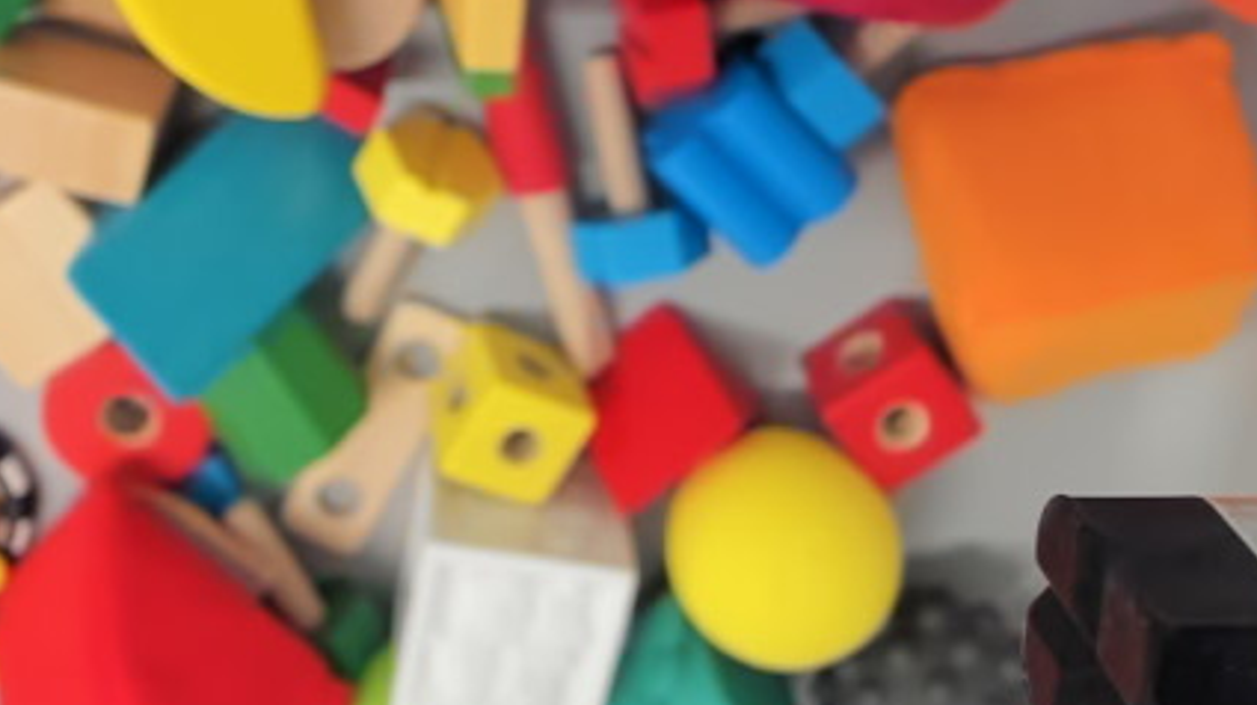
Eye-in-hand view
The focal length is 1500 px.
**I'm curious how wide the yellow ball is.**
I'd say 62 mm.

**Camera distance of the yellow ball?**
That's 379 mm.

